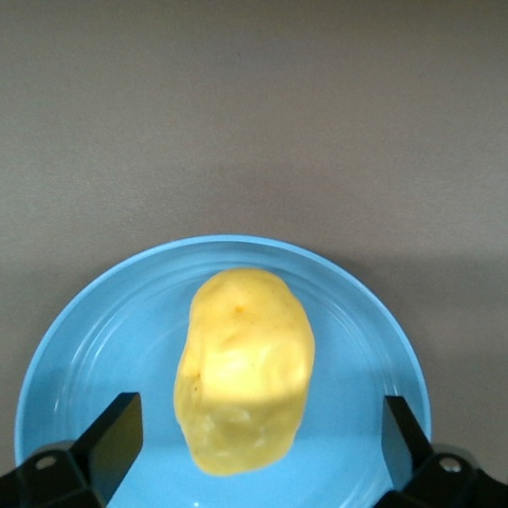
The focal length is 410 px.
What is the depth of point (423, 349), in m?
0.23
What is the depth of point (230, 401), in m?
0.17
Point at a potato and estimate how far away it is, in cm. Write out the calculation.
Pixel: (246, 364)
Opposite edges: (225, 474), (263, 270)
Size in the image = sqrt((263 - 225)^2 + (474 - 270)^2) = 208 px
Actual size ≈ 9.0 cm
Depth = focal length * actual size / size in the image = 410 * 9.0 / 208 = 17.7 cm
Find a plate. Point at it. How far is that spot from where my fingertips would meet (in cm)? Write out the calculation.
Where the fingertips would meet: at (265, 404), depth ≈ 16.4 cm
Plate: at (114, 341), depth ≈ 20.6 cm
Forward = object depth - fingertip depth = 20.6 - 16.4 = 4.2 cm
Right of the fingertips ≈ -7.9 cm
Down from the fingertips ≈ -1.6 cm
Straight-line distance = sqrt(forward^2 + right^2 + down^2) = sqrt(4.2^2 + (-7.9)^2 + (-1.6)^2) = 9.1 cm
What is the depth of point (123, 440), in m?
0.13
